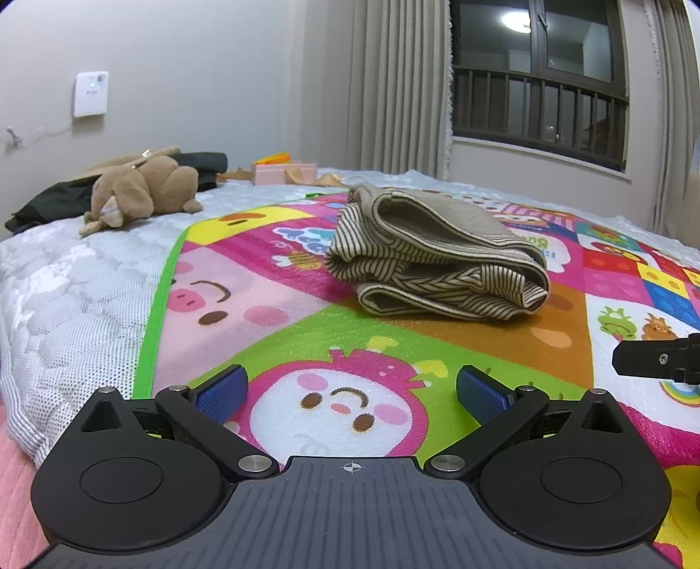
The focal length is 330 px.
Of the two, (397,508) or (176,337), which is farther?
(176,337)

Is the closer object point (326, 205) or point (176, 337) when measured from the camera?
point (176, 337)

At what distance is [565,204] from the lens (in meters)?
1.765

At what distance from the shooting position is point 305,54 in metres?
1.504

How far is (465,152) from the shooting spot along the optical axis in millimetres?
1996

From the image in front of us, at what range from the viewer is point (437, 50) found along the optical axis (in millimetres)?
1688

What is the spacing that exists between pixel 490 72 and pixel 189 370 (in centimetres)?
244.7

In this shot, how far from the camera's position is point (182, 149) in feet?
3.682

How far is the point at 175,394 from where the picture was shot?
0.281 feet

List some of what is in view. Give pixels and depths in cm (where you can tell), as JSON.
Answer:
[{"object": "white quilted bedcover", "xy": [66, 285]}, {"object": "pink box", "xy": [285, 173], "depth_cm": 94.3}, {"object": "colourful cartoon play mat", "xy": [306, 307], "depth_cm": 24.0}, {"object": "brown plush toy", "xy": [140, 188], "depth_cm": 45.0}]

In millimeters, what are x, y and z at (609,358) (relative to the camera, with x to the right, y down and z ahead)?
(192, 52, 184)

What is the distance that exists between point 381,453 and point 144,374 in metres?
0.135

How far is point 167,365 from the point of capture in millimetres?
166

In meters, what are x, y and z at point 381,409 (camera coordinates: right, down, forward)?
(0.014, 0.057, 0.147)

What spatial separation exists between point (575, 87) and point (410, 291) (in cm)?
237.0

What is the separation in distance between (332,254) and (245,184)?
0.825m

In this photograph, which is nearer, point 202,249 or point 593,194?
point 202,249

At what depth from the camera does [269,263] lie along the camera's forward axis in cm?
32.0
